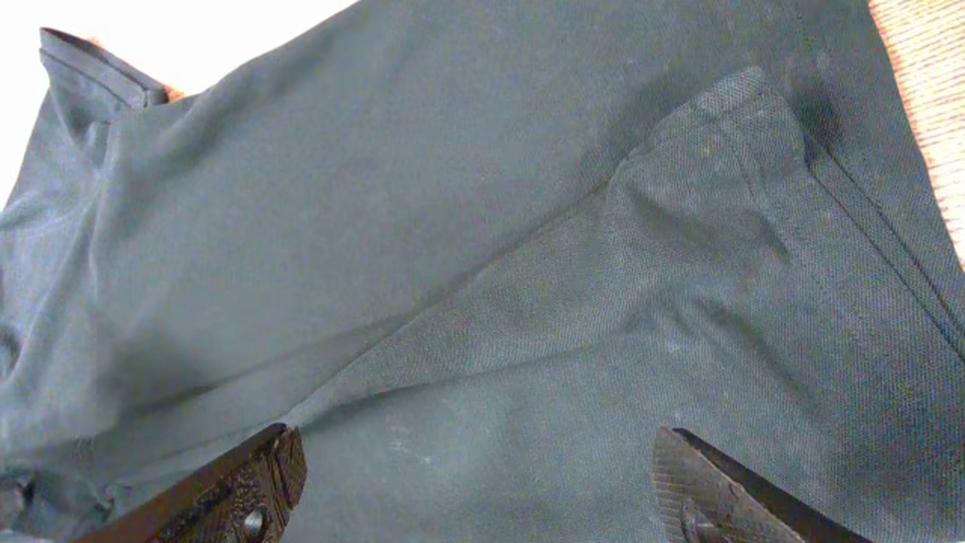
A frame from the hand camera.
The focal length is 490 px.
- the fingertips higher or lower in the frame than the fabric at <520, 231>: Lower.
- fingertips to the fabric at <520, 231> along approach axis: 5.1 in.
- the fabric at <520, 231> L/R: Right.
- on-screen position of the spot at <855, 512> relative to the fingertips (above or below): Below.
